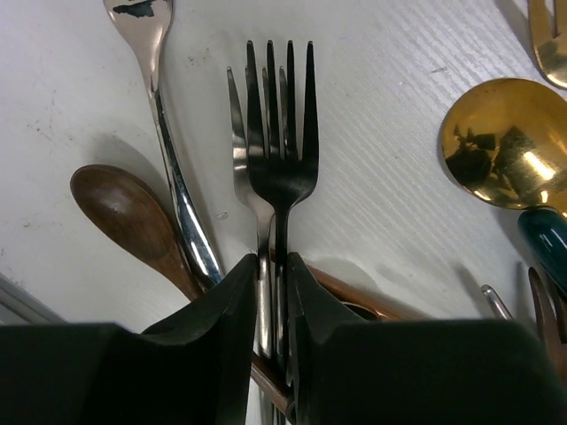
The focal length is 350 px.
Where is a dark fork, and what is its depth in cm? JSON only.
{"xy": [282, 177], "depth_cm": 13.1}
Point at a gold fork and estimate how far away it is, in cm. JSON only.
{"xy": [547, 42], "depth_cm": 11.0}
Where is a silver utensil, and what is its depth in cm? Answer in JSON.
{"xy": [143, 22], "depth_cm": 12.4}
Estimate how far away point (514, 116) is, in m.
0.118
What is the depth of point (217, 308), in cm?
8.7
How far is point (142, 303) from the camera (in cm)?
18.0
